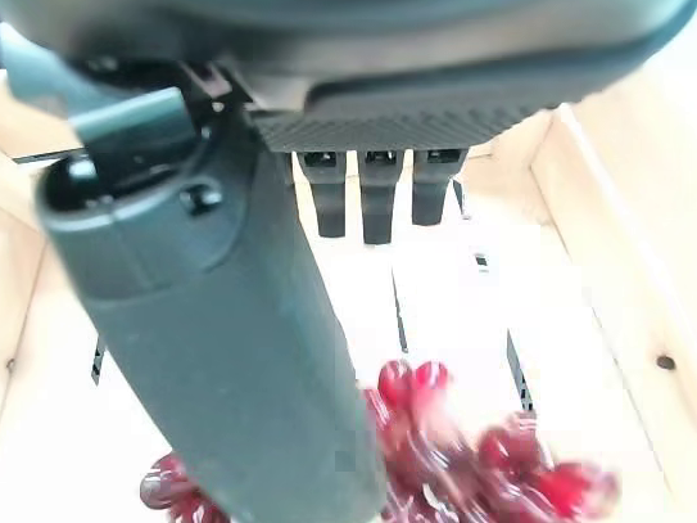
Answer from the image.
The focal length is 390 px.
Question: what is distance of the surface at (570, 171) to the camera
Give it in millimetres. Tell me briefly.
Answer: I'd say 239mm.

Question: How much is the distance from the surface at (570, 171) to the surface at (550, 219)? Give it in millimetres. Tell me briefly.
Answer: Somewhere around 38mm.

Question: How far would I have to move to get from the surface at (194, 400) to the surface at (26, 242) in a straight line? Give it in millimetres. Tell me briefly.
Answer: approx 290mm

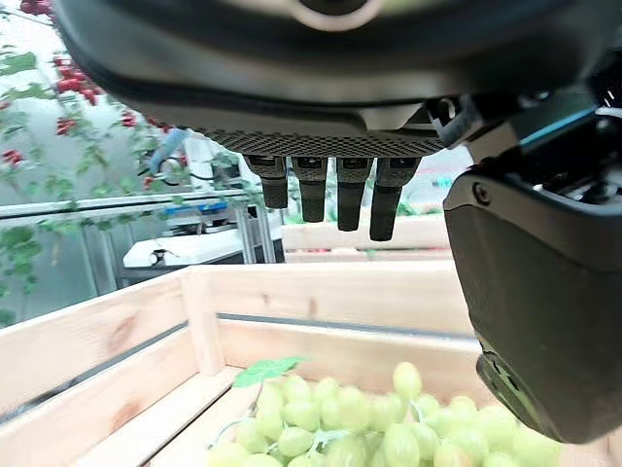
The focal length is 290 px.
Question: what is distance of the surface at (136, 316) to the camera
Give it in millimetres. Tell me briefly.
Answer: I'd say 321mm.

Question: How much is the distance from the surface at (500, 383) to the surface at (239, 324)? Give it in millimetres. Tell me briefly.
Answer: Somewhere around 338mm.

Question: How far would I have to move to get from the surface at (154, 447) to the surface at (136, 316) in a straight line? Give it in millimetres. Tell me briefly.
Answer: approx 128mm

